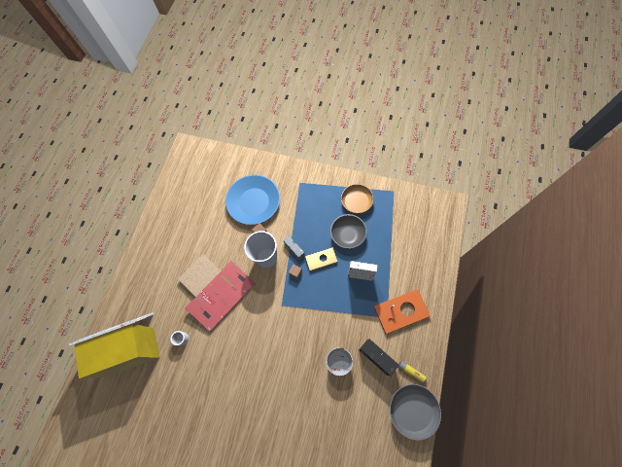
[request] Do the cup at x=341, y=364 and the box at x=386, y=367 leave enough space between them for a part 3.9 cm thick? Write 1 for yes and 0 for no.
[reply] 0
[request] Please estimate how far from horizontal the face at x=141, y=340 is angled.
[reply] 90°
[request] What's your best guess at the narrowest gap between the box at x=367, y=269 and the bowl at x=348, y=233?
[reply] 5.3 cm
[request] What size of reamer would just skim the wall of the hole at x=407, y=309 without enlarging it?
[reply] 3.6 cm
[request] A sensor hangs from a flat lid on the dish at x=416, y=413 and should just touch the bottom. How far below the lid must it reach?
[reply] 2.7 cm
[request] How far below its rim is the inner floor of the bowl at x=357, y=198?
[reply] 2.0 cm
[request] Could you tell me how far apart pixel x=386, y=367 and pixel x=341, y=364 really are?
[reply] 11.3 cm
